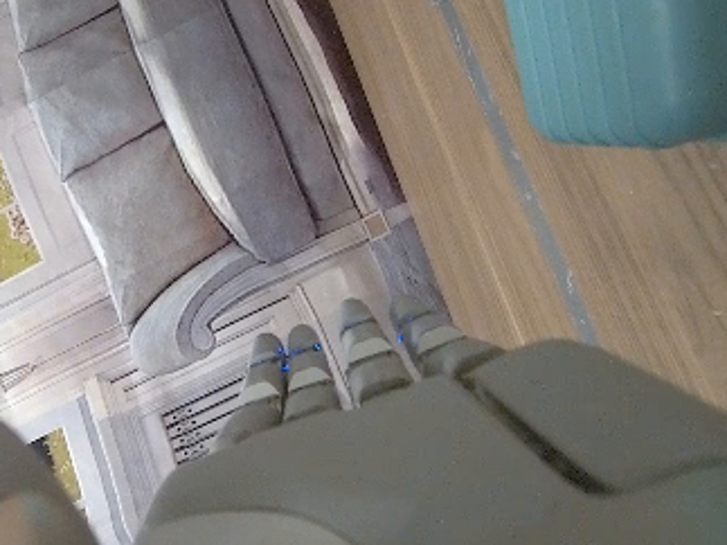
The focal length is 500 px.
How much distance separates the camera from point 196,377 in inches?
22.15

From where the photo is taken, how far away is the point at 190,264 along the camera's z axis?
1.922ft

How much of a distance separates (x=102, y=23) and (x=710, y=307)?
69.4 centimetres

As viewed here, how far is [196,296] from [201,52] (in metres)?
0.28

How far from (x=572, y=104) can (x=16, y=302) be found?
64.2 centimetres

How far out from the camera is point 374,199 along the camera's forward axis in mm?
621

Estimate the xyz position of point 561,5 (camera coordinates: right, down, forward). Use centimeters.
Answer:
(5.3, -7.0, 16.5)

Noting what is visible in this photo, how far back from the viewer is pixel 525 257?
1.231 feet

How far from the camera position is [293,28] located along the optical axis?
63.0 centimetres

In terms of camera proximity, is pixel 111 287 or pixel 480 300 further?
pixel 111 287

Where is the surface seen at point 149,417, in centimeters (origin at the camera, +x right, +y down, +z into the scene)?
(-25.2, 15.9, 54.9)

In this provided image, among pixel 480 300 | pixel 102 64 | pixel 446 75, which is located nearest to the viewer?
pixel 446 75

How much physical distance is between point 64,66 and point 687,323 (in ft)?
2.21

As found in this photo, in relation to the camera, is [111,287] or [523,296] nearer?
[523,296]

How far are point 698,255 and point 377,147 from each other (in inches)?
16.98

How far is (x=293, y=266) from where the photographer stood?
59.5 cm

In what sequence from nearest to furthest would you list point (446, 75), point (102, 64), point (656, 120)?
point (656, 120) < point (446, 75) < point (102, 64)

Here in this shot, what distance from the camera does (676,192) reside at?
0.23m

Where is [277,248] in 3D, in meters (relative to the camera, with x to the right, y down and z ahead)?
(-0.105, -0.026, 0.596)

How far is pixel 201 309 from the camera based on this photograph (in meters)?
0.58

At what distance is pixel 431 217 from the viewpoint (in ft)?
1.79

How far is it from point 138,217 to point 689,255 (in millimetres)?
537
